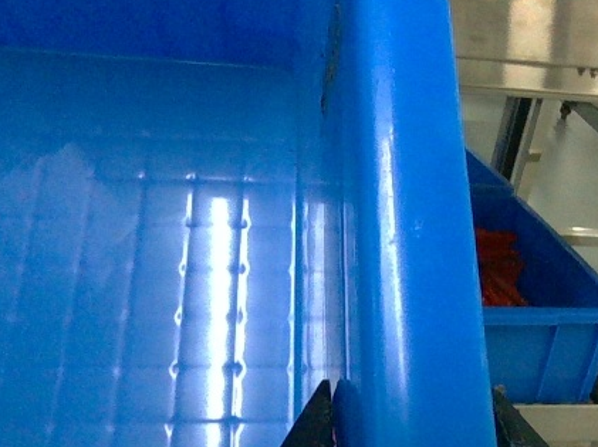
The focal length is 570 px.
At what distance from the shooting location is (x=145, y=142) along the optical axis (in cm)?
26.6

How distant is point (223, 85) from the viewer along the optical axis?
0.275 metres

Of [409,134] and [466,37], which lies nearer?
[409,134]

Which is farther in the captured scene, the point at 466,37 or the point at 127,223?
the point at 466,37

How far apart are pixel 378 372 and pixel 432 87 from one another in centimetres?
4.5

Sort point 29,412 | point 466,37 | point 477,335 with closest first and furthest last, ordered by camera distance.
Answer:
point 477,335 → point 29,412 → point 466,37

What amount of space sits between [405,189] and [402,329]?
0.069ft

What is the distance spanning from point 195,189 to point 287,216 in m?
0.043

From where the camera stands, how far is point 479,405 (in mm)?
68

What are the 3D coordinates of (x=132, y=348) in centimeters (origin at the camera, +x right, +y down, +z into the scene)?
(-6.6, 5.0, 23.2)

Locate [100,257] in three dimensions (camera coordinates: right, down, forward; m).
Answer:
(-0.082, 0.015, 0.246)

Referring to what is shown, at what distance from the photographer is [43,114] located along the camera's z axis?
271 mm

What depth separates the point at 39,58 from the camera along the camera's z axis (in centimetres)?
28.1

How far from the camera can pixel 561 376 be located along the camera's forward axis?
0.813 metres

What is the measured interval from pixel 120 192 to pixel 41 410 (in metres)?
0.095

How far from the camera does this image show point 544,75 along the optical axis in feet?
1.659

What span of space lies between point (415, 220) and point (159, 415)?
17.5 cm

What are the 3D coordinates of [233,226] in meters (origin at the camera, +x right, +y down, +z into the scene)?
(-0.028, 0.002, 0.252)

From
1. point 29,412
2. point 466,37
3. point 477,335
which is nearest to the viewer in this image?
point 477,335

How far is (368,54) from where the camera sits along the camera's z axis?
0.094 meters

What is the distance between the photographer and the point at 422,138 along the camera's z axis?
0.280 ft

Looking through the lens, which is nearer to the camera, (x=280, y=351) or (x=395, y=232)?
(x=395, y=232)

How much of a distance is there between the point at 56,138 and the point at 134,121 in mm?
34
